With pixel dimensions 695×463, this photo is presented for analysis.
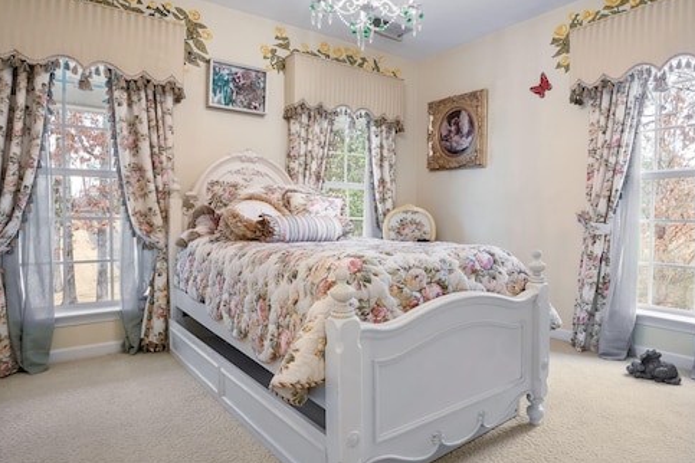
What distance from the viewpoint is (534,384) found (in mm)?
2065

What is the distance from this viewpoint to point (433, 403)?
1686 millimetres

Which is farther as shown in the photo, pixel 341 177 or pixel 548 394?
pixel 341 177

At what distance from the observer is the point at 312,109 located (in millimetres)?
3819

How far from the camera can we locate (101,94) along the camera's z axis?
10.5ft

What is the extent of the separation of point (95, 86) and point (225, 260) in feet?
5.89

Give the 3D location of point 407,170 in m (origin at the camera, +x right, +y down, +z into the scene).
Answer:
(0.66, -0.66, 4.62)

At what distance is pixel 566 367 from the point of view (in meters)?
2.82

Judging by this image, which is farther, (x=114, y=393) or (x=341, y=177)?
(x=341, y=177)

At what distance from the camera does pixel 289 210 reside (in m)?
3.00

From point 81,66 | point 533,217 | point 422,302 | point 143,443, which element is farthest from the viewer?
point 533,217

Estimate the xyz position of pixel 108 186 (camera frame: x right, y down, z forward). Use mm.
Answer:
(-1726, -337, 3302)

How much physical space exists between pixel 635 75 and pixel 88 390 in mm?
3946

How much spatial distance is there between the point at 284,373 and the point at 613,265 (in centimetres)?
260

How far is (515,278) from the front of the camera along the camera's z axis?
207cm

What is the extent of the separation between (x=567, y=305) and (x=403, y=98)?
2.50 metres

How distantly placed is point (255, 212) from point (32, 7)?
1.86 meters

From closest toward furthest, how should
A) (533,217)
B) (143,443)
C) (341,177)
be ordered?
(143,443) < (533,217) < (341,177)

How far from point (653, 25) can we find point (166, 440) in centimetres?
365

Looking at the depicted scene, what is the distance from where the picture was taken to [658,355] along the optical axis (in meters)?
2.63

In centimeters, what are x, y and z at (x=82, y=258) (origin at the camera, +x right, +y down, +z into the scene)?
(-187, 18, 327)

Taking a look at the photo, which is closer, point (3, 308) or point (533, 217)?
point (3, 308)

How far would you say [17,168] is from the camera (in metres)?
2.82
